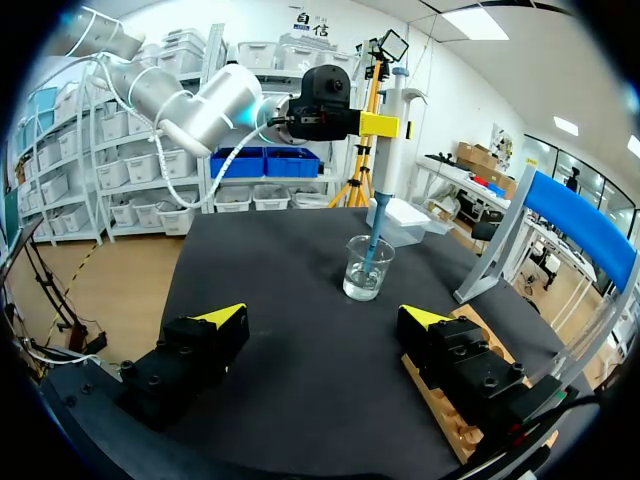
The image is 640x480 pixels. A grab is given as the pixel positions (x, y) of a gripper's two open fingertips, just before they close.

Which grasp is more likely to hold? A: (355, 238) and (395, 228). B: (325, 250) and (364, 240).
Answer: A

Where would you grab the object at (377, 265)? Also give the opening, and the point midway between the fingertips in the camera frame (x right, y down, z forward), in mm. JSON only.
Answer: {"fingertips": [[363, 228], [386, 235]], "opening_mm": 33, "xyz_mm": [68, -3, 277]}

